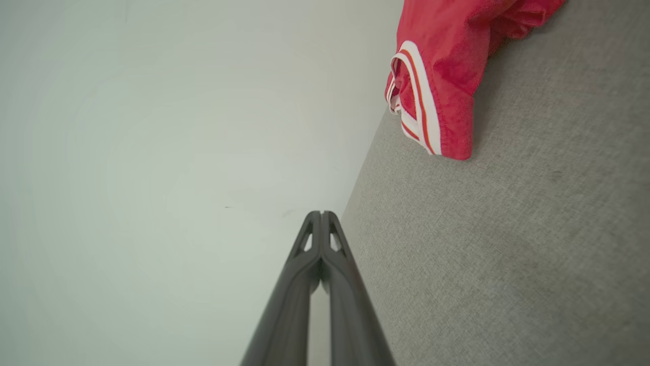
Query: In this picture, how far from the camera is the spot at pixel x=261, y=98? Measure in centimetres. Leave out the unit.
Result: 42.3
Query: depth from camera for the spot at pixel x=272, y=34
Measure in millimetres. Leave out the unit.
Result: 399
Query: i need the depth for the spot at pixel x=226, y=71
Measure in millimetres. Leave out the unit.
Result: 408
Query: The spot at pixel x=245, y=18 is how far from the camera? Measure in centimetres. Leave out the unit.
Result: 39.0
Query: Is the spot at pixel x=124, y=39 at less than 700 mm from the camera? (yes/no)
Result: Yes
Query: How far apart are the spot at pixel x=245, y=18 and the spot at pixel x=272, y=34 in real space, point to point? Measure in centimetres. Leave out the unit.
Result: 4.8
